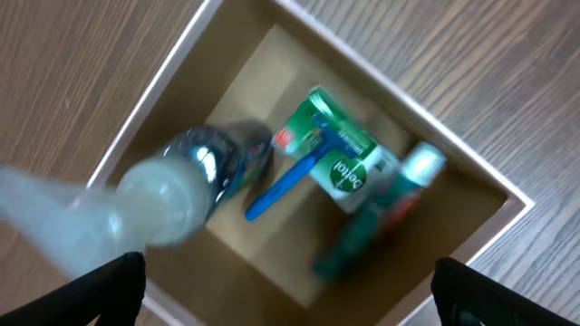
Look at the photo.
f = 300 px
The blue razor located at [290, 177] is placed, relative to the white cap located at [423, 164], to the left in this shot.
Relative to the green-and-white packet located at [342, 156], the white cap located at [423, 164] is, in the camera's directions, 2.1 inches right, 0.2 inches down and 0.5 inches back.
